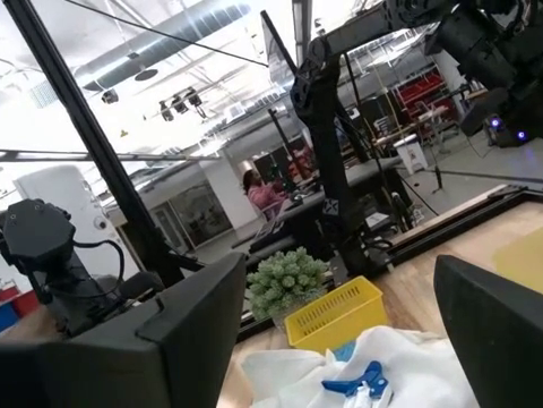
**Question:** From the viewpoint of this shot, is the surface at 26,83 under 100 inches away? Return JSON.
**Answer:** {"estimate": false}

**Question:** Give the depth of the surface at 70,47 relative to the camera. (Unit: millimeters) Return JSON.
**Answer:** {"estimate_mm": 3550}

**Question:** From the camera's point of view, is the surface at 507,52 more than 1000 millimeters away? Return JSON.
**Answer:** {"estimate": false}

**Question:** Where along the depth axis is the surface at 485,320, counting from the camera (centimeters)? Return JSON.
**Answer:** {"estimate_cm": 7.6}

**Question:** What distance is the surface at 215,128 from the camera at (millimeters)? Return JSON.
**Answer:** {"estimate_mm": 5010}

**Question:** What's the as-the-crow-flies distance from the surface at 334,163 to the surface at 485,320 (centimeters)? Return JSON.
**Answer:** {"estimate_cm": 64.5}

